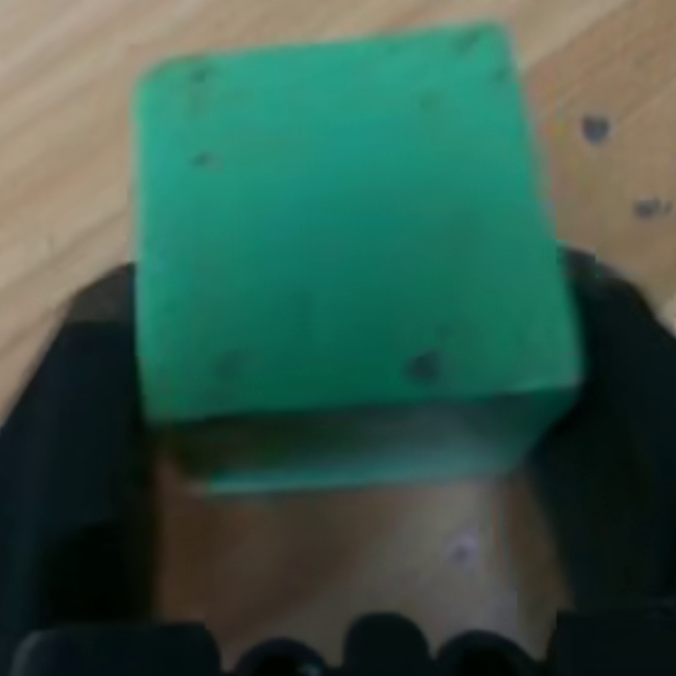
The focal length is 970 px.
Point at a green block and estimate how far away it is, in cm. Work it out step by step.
Pixel: (350, 228)
Opposite edges: (137, 288), (556, 240)
Span in the image = sqrt((556 - 137)^2 + (288 - 240)^2) = 422 px
Real span: about 3.9 cm
Distance from the camera = focal length * real span / span in the image = 970 * 3.9 / 422 = 9.0 cm
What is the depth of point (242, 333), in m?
0.089
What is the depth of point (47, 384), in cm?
9.5
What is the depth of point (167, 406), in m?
0.088
